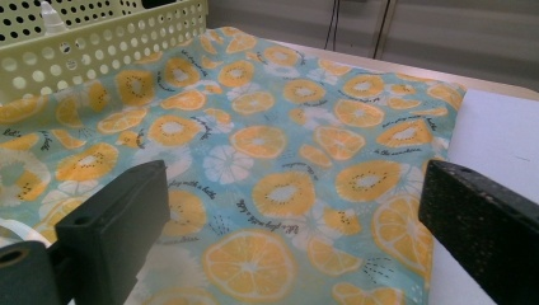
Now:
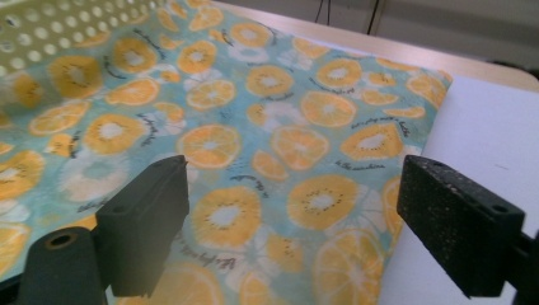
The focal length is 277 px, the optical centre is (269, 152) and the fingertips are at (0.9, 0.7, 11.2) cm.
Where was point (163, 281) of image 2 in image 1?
[237, 242]
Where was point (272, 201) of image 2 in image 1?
[322, 183]
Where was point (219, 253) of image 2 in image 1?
[283, 221]
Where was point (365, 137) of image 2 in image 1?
[397, 132]
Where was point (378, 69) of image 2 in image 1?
[398, 81]
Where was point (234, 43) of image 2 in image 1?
[268, 63]
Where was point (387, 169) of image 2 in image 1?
[423, 152]
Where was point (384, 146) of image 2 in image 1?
[416, 136]
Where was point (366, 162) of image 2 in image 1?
[403, 147]
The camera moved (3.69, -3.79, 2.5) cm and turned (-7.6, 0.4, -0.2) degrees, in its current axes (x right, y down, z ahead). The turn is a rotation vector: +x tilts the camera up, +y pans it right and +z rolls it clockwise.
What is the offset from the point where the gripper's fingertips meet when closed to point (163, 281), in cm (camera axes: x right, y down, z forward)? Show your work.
Match in image 1: (237, 242)
Lens distortion: small
Corrected for the turn = (237, 242) rotated by (7.6, -0.4, 0.2) degrees = (236, 203)
Parallax in y = 203 - 281 = -78 px
Pixels from centre = 203 - 152 = 51 px
Depth = (focal length * move down - pixels from centre * move ahead) / parallax = (277 * (-3.79) - 51 * 2.5) / (-78) = (-1049.83 - 127.5) / (-78) = -1177.33 / (-78) = 15.1 cm
Right of the camera = (x - centre x) * depth / focal length = (163 - 269) * 15.1 / 277 = -5.8 cm
Down from the camera = (y - centre y) * depth / focal length = (281 - 152) * 15.1 / 277 = 7.0 cm
Offset = (right, down, depth) - fingertips = (-5.8, 7.0, 15.1) - (0.9, 0.7, 11.2) = (-6.7, 6.3, 3.9) cm
Between the fingers? no
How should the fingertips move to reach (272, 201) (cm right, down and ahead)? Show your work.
Match in image 1: (322, 183)
Lens distortion: small
Corrected for the turn = (322, 183) rotated by (7.6, -0.4, 0.2) degrees = (320, 146)
Parallax in y = 146 - 201 = -55 px
Pixels from centre = 146 - 152 = -6 px
Depth = (focal length * move down - pixels from centre * move ahead) / parallax = (277 * (-3.79) - (-6) * 2.5) / (-55) = (-1049.83 - (-15)) / (-55) = -1034.83 / (-55) = 18.8 cm
Right of the camera = (x - centre x) * depth / focal length = (272 - 269) * 18.8 / 277 = 0.2 cm
Down from the camera = (y - centre y) * depth / focal length = (201 - 152) * 18.8 / 277 = 3.3 cm
Offset = (right, down, depth) - fingertips = (0.2, 3.3, 18.8) - (0.9, 0.7, 11.2) = (-0.7, 2.6, 7.6) cm
Between the fingers? no
